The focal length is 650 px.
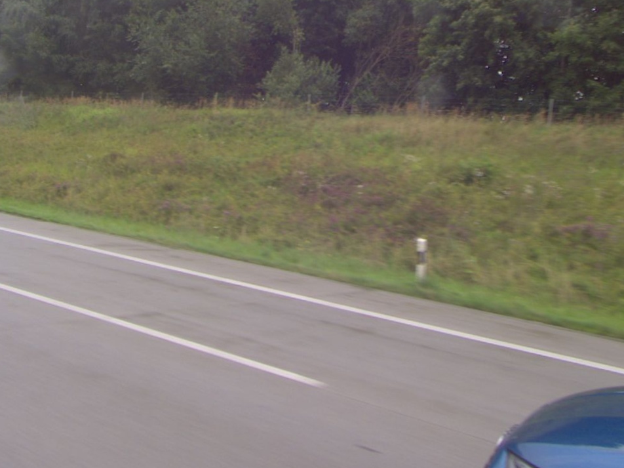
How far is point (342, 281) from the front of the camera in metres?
13.0

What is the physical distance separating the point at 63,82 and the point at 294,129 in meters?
32.1

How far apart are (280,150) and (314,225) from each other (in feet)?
23.6

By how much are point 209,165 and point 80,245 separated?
11.4 meters

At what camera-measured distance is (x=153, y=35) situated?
41.7m

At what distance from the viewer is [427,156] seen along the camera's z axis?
22.5m

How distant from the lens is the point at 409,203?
726 inches

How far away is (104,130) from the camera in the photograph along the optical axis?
31.7m

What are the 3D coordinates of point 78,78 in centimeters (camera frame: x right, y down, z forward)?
(-1877, -1201, 5183)

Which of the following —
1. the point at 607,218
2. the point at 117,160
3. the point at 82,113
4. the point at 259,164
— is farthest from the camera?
the point at 82,113

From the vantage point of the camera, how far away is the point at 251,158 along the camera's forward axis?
2444 centimetres

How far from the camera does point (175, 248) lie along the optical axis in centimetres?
1532

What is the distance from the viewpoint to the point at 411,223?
59.1 ft

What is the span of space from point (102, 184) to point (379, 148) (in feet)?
33.7

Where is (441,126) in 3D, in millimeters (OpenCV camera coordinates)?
(5025, -3989, 24798)

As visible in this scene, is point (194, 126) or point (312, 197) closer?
point (312, 197)

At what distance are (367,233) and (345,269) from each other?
400 centimetres

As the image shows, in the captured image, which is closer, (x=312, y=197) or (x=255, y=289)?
(x=255, y=289)

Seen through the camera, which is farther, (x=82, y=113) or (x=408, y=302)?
(x=82, y=113)

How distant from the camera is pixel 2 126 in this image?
3425 cm

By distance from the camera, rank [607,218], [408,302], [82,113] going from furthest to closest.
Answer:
[82,113] > [607,218] > [408,302]

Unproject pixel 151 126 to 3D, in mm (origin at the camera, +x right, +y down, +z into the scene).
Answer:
(-7607, -4907, 30483)

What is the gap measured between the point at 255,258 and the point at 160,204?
8.25 meters
